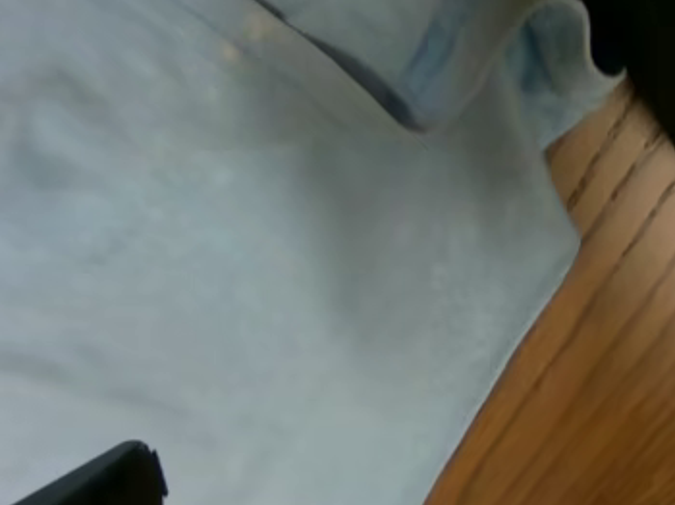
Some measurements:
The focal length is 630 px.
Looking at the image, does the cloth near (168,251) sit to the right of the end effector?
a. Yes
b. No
b.

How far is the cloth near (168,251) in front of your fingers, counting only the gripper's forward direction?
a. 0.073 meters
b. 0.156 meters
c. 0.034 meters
a.

